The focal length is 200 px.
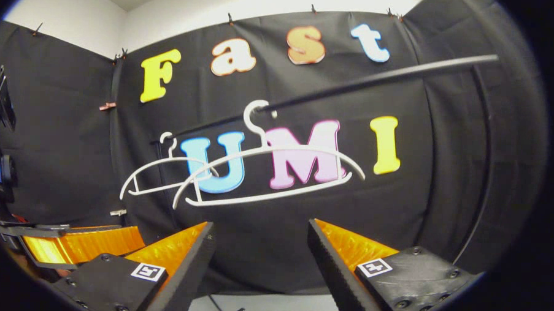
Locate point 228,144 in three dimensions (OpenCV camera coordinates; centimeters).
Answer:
(-21.1, -5.1, 83.8)

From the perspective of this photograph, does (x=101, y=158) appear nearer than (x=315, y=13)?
Yes

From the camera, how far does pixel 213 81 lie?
0.839 meters

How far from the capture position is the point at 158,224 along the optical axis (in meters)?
0.843

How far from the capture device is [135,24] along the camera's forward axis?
1.090m

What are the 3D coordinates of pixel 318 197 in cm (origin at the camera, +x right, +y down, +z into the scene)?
(18.4, 21.1, 83.2)

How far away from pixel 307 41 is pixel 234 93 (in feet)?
1.610

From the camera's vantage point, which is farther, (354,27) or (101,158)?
(354,27)

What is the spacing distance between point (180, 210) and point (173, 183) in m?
0.159

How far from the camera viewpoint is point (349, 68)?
834 millimetres

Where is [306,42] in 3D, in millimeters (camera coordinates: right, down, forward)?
(166, -639, 832)

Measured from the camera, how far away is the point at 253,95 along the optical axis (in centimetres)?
83.9

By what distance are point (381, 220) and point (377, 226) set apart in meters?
0.040

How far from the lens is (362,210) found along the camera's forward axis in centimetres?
83.2

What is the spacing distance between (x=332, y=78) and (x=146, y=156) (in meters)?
1.018

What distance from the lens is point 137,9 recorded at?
3.534 feet

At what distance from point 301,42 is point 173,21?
120.1cm

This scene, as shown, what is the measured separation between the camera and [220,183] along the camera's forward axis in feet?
2.745

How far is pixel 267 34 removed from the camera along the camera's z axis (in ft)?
2.729

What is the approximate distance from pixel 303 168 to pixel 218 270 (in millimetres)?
764
